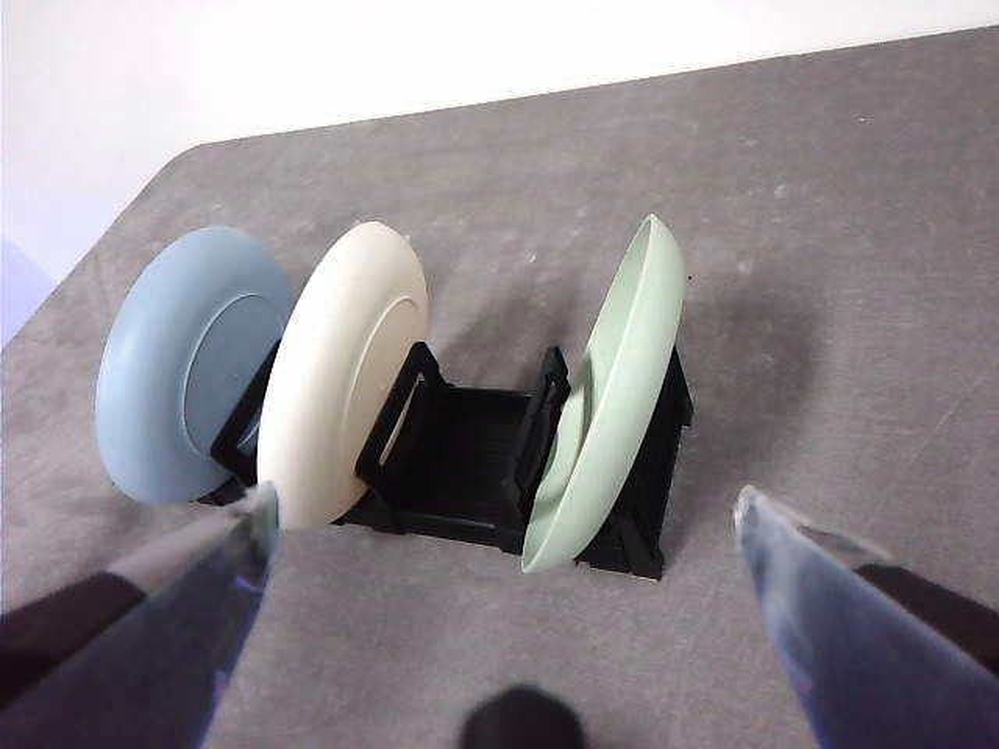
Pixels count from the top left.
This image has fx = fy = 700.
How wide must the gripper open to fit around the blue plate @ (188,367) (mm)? About 95 mm.
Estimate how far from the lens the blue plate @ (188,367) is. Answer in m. 0.426 m, roughly.
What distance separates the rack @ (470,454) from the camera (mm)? It's 499 mm away.
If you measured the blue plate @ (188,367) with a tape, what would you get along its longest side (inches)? I'd say 7.2 in.
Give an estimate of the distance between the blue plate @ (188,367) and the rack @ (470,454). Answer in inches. 7.5 in
